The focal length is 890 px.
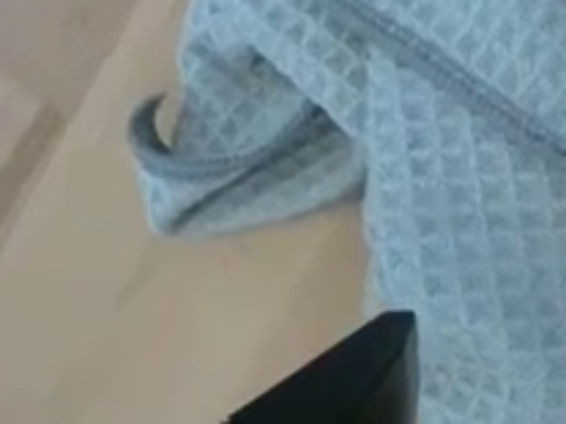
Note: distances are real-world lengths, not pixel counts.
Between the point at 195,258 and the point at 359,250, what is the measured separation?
5.5 cm

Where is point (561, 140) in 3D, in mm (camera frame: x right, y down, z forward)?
(64, -17, 200)

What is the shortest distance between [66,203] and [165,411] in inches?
2.92

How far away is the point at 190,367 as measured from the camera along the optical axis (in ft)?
0.93

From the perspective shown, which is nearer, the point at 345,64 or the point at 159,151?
the point at 345,64

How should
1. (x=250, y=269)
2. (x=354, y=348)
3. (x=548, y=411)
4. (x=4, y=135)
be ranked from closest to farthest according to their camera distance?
1. (x=354, y=348)
2. (x=548, y=411)
3. (x=250, y=269)
4. (x=4, y=135)

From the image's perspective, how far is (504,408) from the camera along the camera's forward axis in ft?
0.69

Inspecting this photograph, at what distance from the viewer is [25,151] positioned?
317 mm

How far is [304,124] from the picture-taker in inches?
10.01

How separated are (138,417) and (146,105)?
9.5 centimetres

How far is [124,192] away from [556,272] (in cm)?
14.8

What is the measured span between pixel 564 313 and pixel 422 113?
0.06 meters

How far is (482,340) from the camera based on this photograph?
0.682 ft

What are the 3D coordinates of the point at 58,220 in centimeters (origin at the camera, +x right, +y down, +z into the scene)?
(-6.9, 0.3, 30.9)

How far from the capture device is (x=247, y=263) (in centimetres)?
27.5

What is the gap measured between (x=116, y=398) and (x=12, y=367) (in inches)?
1.61

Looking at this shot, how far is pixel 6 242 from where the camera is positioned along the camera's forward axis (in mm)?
320

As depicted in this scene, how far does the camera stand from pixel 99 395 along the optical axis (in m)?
0.30

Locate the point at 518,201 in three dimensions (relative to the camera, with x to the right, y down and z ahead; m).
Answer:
(0.055, -0.003, 0.204)

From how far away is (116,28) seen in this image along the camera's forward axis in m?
0.30

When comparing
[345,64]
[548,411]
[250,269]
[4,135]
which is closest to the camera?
[548,411]

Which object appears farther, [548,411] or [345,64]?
[345,64]
